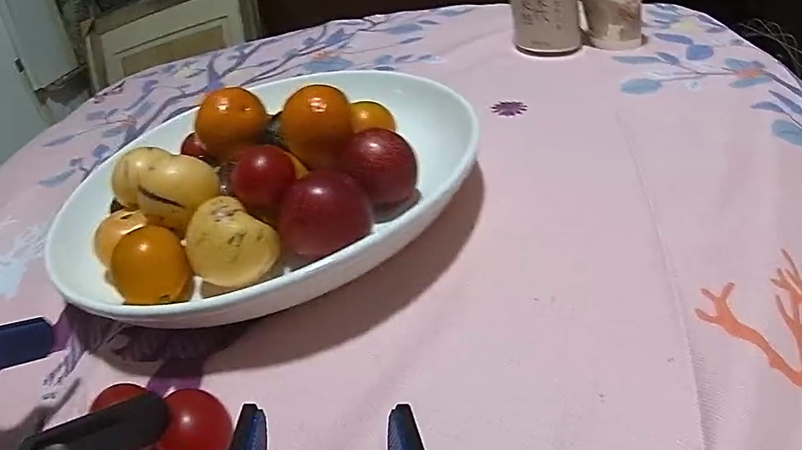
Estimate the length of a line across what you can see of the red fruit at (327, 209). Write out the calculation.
Physical span ≈ 4.0 cm
Opposite edges: (279, 233), (363, 192)
Span in pixels = √((363 − 279)² + (233 − 192)²) = 93 px
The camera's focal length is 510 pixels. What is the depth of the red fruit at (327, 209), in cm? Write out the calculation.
Distance = focal length × physical span / span in pixels = 510 × 4.0 / 93 = 21.9 cm
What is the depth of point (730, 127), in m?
0.24
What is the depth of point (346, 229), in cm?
21.2
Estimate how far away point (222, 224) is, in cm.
21.7
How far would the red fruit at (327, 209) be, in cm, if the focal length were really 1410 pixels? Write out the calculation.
Distance = focal length × physical span / span in pixels = 1410 × 4.0 / 93 = 60.6 cm
